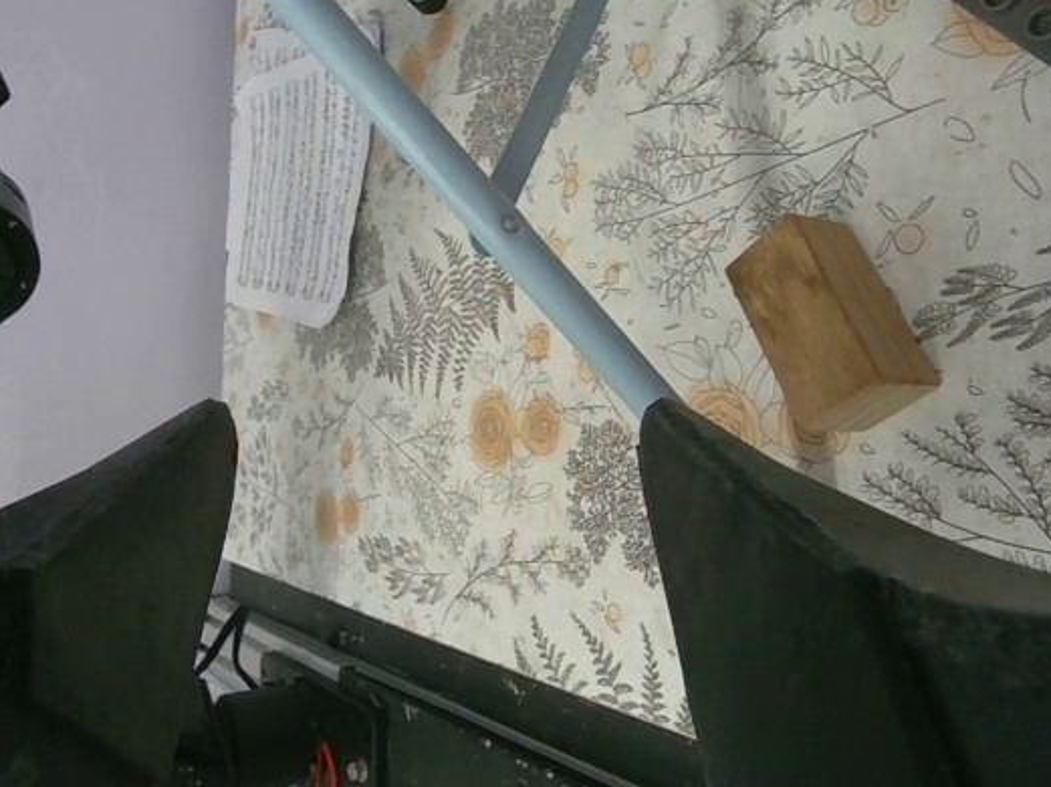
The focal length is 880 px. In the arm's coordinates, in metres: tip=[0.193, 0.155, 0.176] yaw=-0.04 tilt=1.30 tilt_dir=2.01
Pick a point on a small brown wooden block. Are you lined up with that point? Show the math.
Small brown wooden block: pixel (840, 348)
Spot straight below the gripper: (992, 424)
Error right in the picture ≈ -0.024 m
Error up in the picture ≈ 0.022 m
Picture right, in the arm's axes = (cos(yaw), sin(yaw)) = (cos(-0.04), sin(-0.04)) = (0.999, -0.040)
Picture up, in the arm's axes = (-sin(yaw), cos(yaw)) = (0.040, 0.999)
Move = error right · picture right + error up · picture up = -0.024 · (0.999, -0.040) + 0.022 · (0.040, 0.999) = (-0.023, 0.023) m
Target = tip + move = (0.193, 0.155) + (-0.023, 0.023) = (0.170, 0.178) m
Length of the move = √((-0.023)² + 0.023²) = 0.033 m
Lined up (within 0.02 m)? 0.033 ≥ 0.02, so no
